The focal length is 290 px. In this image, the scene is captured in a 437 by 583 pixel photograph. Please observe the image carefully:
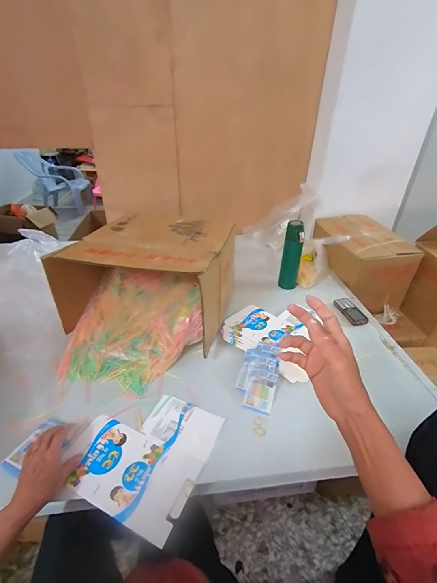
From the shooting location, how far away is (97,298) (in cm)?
85.7

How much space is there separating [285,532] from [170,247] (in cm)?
104.2

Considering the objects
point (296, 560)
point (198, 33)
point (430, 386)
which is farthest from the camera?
point (198, 33)

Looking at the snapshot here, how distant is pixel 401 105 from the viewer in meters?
1.149

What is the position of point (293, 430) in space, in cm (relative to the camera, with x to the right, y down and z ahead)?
(16.1, 29.7, 61.6)

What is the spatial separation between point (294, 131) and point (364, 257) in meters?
0.757

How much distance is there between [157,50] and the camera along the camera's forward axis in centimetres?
114.4

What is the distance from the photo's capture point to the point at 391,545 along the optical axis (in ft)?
0.968

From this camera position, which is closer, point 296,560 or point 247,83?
point 296,560

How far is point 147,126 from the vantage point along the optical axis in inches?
48.03

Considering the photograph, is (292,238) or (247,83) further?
(247,83)

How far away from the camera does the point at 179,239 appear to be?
76.9cm

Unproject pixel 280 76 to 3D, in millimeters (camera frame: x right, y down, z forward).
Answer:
(265, -919, 1234)

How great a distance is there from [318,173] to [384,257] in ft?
1.861

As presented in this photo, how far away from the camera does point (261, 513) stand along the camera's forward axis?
102.9cm

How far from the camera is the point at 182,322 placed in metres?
0.761

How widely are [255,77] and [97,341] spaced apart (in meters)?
1.235

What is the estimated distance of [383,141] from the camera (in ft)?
4.067

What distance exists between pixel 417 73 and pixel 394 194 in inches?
17.94

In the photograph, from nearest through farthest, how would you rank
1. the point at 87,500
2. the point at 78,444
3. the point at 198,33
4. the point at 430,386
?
the point at 87,500
the point at 78,444
the point at 430,386
the point at 198,33

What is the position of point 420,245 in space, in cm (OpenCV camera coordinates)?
(77.0, -17.4, 110.0)

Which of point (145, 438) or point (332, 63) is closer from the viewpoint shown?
point (145, 438)

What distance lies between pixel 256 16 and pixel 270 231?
0.798 meters
